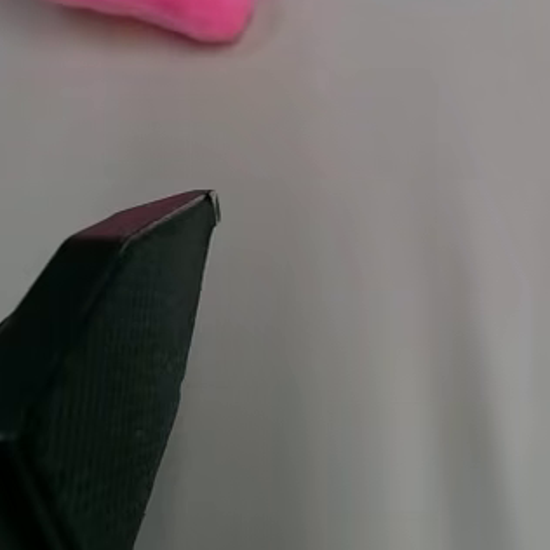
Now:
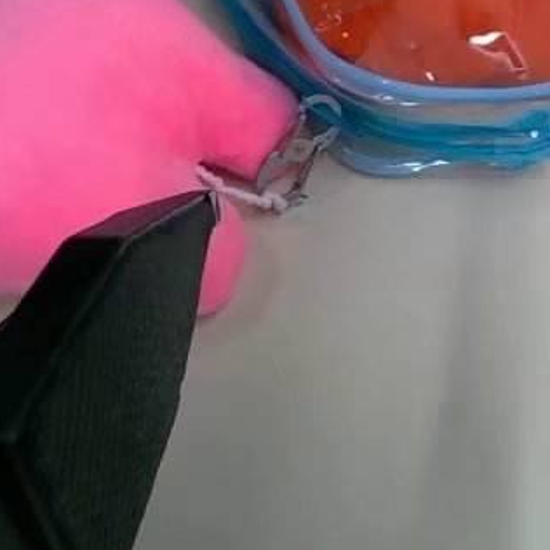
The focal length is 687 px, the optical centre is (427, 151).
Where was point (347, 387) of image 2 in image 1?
[151, 163]
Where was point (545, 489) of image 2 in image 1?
[312, 198]
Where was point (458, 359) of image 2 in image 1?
[239, 130]
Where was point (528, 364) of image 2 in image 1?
[294, 123]
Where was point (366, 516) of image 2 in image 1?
hidden
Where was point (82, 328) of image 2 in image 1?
on the gripper
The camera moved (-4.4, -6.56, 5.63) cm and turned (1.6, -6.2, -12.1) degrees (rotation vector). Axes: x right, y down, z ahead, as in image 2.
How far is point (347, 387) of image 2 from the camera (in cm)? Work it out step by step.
In image 1: (151, 163)
Lens distortion: small
Corrected for the turn = (151, 163) rotated by (-1.6, 6.2, 12.1) degrees = (235, 133)
Disparity in y = 133 - 387 = -254 px
Pixels from centre = 133 - 151 = -18 px
Depth = (focal length * move down - pixels from centre * move ahead) / disparity = (687 * (-6.56) - (-18) * 5.63) / (-254) = (-4506.72 - (-101.34)) / (-254) = -4405.38 / (-254) = 17.3 cm
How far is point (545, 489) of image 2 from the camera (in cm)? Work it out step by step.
In image 1: (312, 198)
Lens distortion: small
Corrected for the turn = (312, 198) rotated by (-1.6, 6.2, 12.1) degrees = (377, 199)
Disparity in y = 199 - 489 = -290 px
Pixels from centre = 199 - 151 = 48 px
Depth = (focal length * move down - pixels from centre * move ahead) / disparity = (687 * (-6.56) - 48 * 5.63) / (-290) = (-4506.72 - 270.24) / (-290) = -4776.96 / (-290) = 16.5 cm
